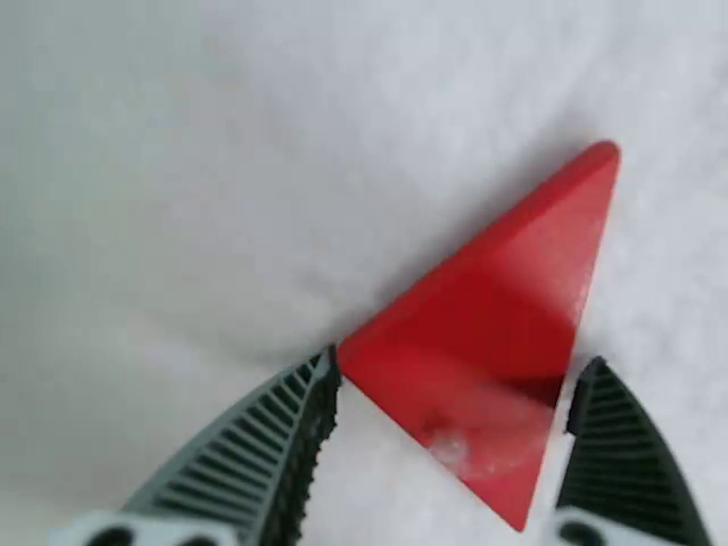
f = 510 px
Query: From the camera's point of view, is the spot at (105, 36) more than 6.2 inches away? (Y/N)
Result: N
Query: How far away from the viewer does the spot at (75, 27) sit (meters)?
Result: 0.089
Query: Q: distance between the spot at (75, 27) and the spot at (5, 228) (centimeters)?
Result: 4.3
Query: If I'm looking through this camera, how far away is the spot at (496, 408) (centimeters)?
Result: 11.8
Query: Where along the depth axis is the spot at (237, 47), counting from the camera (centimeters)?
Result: 9.0
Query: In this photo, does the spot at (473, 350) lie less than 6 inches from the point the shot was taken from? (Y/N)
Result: Y
